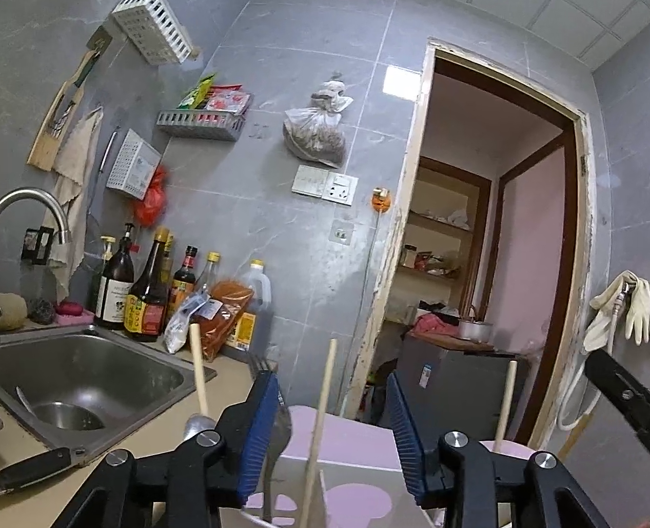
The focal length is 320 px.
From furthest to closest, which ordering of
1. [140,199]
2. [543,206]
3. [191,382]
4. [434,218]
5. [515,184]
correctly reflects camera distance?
[434,218]
[515,184]
[543,206]
[140,199]
[191,382]

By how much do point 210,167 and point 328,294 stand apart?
528 millimetres

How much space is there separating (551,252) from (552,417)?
2.762 ft

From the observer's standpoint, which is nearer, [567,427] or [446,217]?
[567,427]

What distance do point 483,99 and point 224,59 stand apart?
4.971 feet

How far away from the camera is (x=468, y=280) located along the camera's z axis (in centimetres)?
207.1

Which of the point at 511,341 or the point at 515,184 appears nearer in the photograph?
the point at 511,341

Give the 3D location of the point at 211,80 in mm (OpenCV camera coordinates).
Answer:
(-366, -606, 850)

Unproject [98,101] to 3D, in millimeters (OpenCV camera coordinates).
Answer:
(-538, -409, 536)

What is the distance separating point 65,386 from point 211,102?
848 millimetres

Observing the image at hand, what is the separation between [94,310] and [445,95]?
2099 millimetres

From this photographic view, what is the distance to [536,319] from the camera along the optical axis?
127.2 centimetres

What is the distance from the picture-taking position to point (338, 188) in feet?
2.852

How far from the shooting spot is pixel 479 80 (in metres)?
1.022

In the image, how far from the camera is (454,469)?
0.064 meters

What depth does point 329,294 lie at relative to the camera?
2.780 ft

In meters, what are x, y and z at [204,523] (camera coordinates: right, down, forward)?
(-0.025, 0.052, 0.044)

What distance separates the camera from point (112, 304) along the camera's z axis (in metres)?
0.630

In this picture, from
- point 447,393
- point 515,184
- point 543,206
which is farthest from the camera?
point 515,184

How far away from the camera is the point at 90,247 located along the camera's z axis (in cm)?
64.9

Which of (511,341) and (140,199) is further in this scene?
(511,341)

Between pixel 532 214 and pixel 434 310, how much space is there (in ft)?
3.043

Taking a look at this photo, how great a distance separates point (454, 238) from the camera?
225.3cm
